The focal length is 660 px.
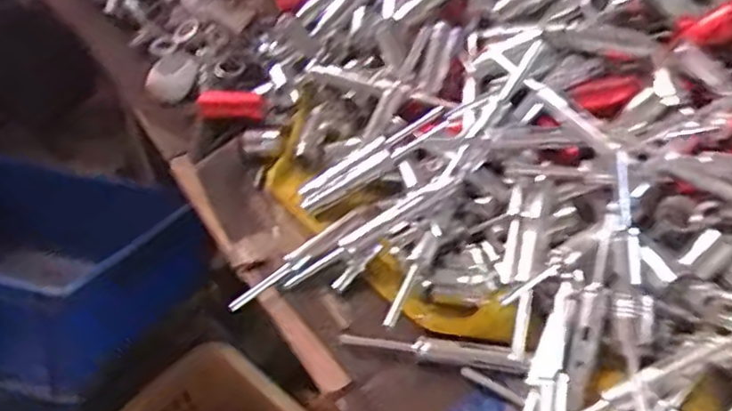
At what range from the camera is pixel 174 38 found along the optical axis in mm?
726

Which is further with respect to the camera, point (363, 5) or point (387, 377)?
point (363, 5)

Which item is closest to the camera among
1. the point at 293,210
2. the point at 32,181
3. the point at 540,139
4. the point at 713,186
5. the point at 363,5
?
the point at 713,186

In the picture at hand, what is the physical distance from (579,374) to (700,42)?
298mm

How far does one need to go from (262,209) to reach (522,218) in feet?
0.74

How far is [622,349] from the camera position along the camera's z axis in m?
0.45

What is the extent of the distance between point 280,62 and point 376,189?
0.638 feet

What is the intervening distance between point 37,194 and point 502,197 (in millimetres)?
756

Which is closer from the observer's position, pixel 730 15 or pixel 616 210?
pixel 616 210

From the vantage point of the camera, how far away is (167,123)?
26.75 inches

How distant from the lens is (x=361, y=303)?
52.5 centimetres

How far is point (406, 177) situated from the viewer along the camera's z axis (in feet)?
1.90

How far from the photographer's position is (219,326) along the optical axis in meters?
1.07

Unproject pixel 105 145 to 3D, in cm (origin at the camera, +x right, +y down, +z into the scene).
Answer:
(-54.2, -12.5, 140.6)

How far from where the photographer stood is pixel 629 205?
470 mm

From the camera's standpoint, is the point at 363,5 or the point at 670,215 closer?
the point at 670,215

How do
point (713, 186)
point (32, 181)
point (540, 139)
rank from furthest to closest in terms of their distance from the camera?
point (32, 181) → point (540, 139) → point (713, 186)

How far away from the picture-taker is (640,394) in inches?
16.59

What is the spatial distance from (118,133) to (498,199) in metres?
1.06

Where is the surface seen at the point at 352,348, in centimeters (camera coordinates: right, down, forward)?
(-1.0, 10.7, 49.8)

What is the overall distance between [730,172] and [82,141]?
1252 millimetres

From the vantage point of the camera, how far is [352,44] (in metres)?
0.68

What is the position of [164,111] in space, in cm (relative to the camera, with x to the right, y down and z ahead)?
(-20.3, -9.5, 67.7)
